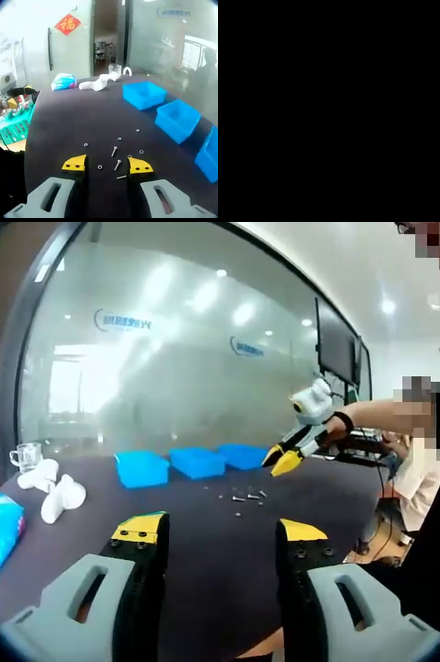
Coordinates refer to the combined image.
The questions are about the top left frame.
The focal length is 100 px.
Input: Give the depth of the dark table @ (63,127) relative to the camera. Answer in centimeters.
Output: 24.8
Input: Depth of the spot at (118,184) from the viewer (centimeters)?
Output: 13.3
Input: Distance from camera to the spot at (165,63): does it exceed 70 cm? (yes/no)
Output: no
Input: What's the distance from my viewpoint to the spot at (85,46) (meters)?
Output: 1.317
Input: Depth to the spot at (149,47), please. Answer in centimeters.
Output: 51.1
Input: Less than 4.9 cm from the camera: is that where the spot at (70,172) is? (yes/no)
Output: no
